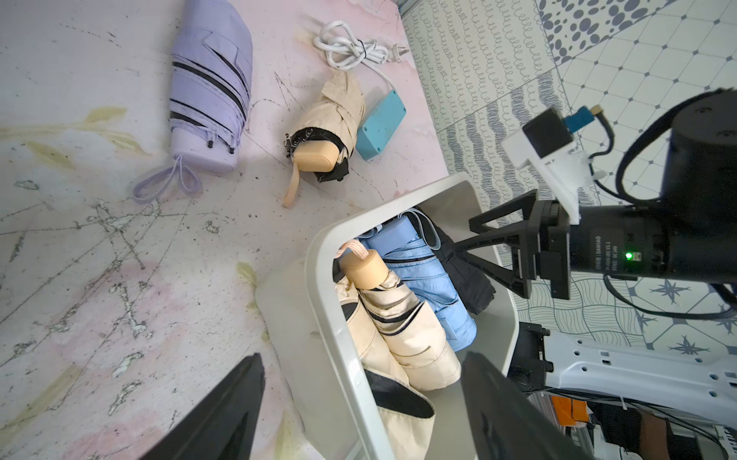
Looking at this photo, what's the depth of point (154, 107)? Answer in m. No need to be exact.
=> 0.23 m
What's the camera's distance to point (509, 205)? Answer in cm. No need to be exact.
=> 30 cm
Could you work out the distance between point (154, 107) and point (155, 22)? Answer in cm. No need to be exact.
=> 9 cm
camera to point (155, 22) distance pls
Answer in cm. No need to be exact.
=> 25 cm
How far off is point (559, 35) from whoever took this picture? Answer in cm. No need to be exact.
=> 54 cm
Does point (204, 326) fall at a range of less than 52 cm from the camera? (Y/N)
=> Y
